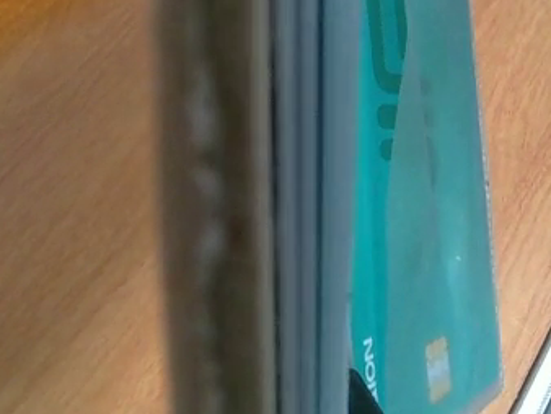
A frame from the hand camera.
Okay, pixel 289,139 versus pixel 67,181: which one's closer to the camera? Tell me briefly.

Between pixel 289,139 and pixel 67,181, the lens is nearest to pixel 289,139.

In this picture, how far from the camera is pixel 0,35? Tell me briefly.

Looking through the camera, pixel 0,35 is about 15.6 inches away.

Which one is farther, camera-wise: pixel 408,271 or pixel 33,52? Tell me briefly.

Between pixel 33,52 and pixel 408,271, the one that lies farther from the camera is pixel 33,52.

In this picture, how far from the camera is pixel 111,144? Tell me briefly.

From the lens, pixel 111,144 is about 14.9 inches away.

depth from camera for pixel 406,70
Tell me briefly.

From the lens, pixel 406,70 is about 4.5 inches away.

